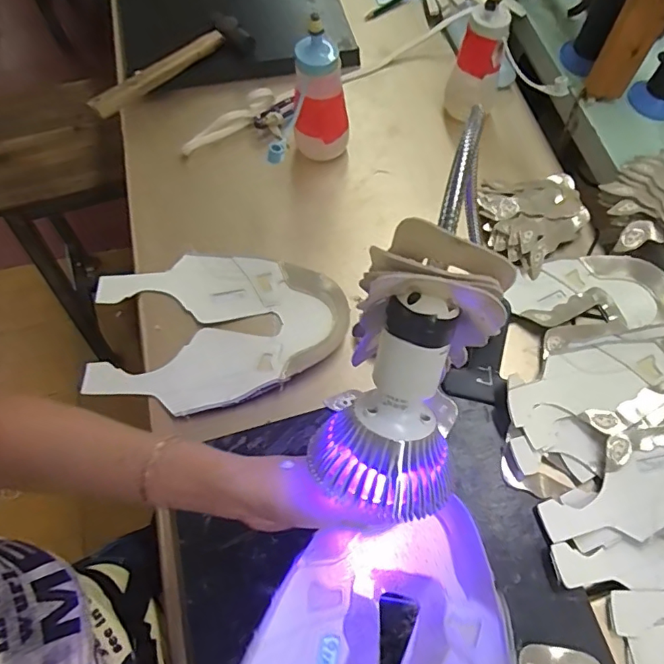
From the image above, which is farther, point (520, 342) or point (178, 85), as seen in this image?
point (178, 85)

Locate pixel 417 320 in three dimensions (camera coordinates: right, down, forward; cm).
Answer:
(4.4, -0.5, 24.4)

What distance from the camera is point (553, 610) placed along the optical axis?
0.373 m

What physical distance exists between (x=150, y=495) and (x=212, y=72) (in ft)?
1.801

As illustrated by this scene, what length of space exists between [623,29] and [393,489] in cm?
60.1

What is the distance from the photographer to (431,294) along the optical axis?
24.2cm

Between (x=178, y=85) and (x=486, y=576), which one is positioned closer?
(x=486, y=576)

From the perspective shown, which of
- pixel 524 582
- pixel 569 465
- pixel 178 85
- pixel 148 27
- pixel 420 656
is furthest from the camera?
pixel 148 27

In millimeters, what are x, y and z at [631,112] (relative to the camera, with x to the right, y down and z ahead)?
(408, -296, 648)

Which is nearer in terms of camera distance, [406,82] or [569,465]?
[569,465]

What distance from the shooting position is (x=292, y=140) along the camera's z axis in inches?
24.83

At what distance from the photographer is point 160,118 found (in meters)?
0.653

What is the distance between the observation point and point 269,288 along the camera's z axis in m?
0.540

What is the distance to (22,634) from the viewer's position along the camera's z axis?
242 mm

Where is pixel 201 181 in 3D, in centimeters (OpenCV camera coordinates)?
(-15.6, -18.3, 64.3)

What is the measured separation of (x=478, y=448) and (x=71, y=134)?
0.881 meters

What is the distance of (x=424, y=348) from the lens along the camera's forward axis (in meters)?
0.247

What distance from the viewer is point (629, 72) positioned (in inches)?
23.23

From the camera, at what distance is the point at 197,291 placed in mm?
544

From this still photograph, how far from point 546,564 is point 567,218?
376 mm

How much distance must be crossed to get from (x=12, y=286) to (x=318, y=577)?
1.383m

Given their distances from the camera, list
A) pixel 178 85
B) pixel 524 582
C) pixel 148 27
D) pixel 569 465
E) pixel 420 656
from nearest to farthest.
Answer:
pixel 420 656 → pixel 524 582 → pixel 569 465 → pixel 178 85 → pixel 148 27

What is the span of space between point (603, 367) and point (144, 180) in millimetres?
564
